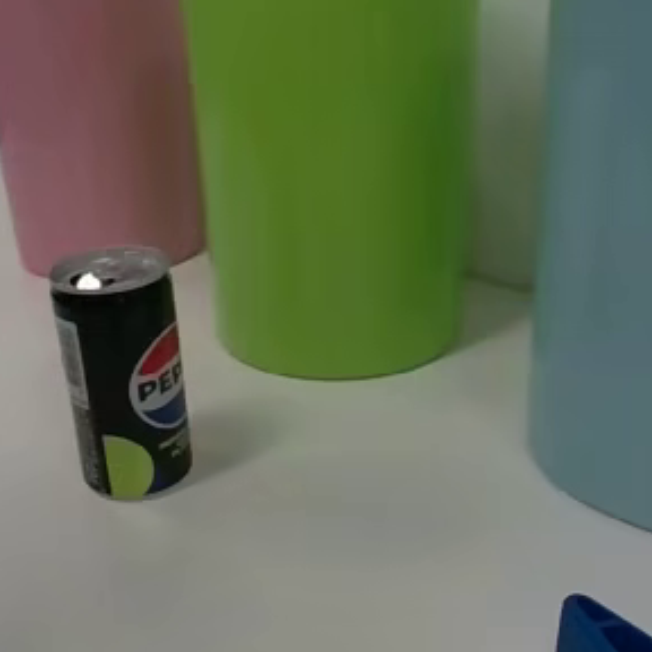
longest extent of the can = 112mm
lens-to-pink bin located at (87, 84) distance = 600mm
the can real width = 51mm
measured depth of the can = 364mm
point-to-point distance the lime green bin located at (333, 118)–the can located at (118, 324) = 154mm
